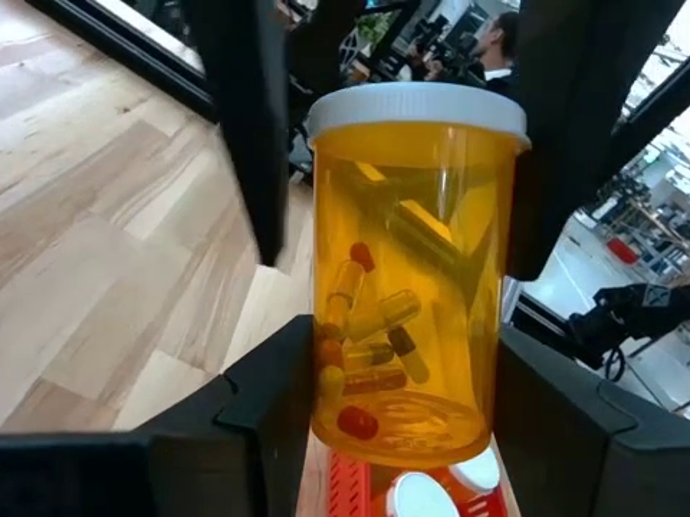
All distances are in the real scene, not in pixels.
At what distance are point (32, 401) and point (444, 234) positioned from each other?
9.45 inches

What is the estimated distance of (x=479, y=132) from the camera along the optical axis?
0.263 feet

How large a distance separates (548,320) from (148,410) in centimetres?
64.5

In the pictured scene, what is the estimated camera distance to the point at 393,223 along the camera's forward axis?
0.269 feet

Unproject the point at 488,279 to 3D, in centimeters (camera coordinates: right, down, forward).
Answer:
(2.6, 0.4, 8.5)

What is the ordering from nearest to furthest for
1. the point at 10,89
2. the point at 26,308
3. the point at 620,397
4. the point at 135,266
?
1. the point at 620,397
2. the point at 26,308
3. the point at 135,266
4. the point at 10,89

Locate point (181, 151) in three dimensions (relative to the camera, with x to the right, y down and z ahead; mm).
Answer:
(-167, -110, 484)

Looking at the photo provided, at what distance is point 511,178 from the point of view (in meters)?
0.089

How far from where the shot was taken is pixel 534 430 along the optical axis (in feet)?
0.250

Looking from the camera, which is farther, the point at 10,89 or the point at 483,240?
the point at 10,89

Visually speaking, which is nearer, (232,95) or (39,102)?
(232,95)

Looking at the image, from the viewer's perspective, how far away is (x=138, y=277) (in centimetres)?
32.9

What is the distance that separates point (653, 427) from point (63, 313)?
0.979ft

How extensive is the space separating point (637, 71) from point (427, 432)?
0.249ft

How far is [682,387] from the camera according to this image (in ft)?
11.769

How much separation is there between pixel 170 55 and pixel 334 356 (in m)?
0.617

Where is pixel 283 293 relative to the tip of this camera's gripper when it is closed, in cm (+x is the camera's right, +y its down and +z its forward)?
(-6.7, 1.1, 30.4)

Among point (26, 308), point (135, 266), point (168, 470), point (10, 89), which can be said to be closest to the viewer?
point (168, 470)

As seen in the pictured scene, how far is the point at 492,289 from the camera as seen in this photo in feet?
0.282

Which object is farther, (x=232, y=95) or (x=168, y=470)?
(x=232, y=95)

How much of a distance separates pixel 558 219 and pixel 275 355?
0.198ft

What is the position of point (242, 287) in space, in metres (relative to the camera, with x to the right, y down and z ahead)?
(-0.084, 0.024, 0.386)

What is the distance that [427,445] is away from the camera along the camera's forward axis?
0.084 metres

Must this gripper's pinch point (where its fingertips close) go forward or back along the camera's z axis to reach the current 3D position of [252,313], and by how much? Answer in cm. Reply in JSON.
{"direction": "forward", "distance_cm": 26.1}

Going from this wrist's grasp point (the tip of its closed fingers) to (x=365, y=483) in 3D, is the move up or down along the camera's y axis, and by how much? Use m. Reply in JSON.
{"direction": "down", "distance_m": 0.111}

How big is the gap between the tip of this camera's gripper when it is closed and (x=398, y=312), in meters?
0.028

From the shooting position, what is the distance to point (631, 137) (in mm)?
553
